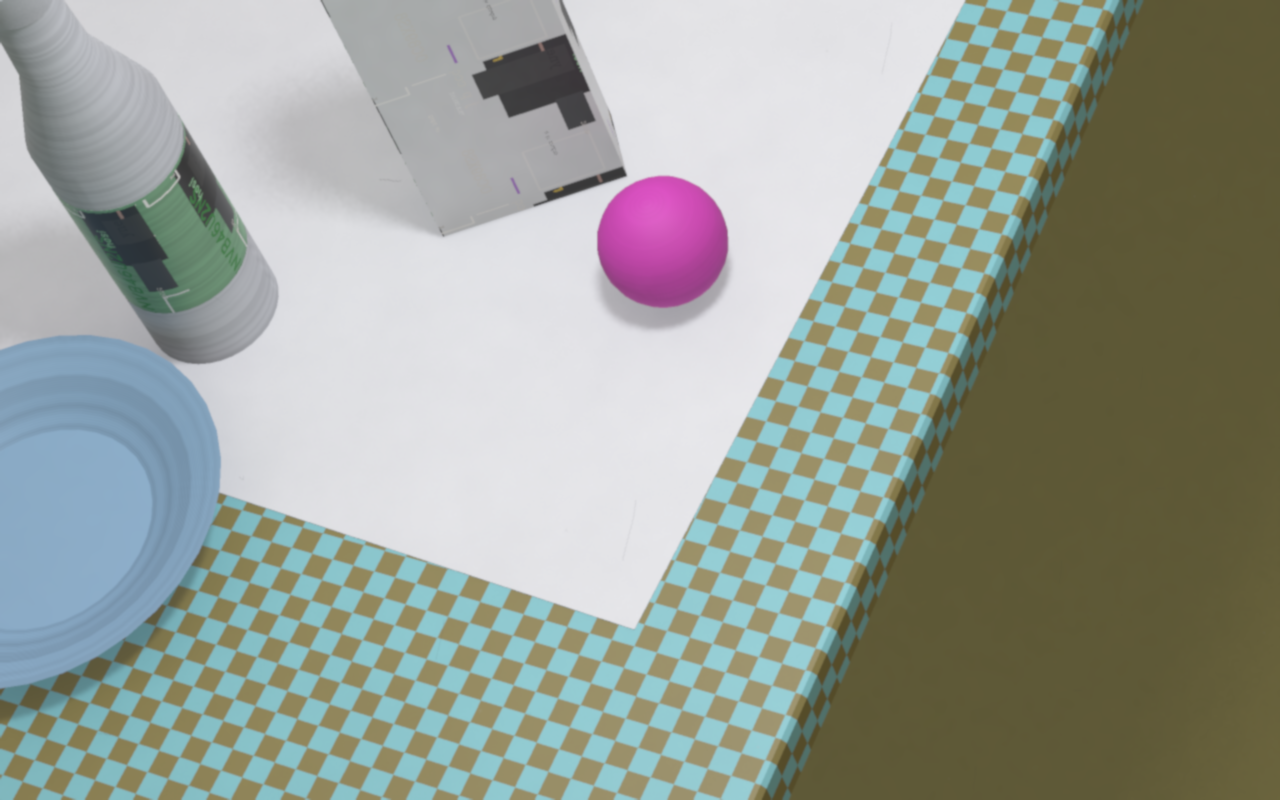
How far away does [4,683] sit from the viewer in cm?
134.7

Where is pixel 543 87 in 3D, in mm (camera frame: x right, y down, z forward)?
(-40, -130, 1378)

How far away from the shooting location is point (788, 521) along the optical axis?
1.320m

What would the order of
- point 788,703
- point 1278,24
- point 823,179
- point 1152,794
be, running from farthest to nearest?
point 1278,24, point 1152,794, point 823,179, point 788,703

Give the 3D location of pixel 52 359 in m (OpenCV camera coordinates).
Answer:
(-0.255, -0.018, 1.438)

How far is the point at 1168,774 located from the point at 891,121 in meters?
0.808

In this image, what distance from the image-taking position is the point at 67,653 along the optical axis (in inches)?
53.25

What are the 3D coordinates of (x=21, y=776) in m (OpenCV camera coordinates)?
(-0.252, 0.153, 1.348)

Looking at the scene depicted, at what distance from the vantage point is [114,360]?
4.687 ft

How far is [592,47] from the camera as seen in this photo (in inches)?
58.30

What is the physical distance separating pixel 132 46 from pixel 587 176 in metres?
0.258

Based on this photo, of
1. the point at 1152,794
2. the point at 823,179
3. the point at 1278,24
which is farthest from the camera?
the point at 1278,24

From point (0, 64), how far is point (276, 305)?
0.224 metres

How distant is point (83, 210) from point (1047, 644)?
3.252 feet

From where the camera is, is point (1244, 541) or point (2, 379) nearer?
point (2, 379)

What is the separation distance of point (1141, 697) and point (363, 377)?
87.2 centimetres

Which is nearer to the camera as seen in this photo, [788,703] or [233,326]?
[788,703]

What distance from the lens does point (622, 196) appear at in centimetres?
136.4

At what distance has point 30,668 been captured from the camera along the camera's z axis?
1352 millimetres

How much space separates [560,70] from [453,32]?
0.054 m

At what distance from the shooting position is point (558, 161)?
1.418m

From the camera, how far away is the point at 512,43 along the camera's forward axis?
1353 mm
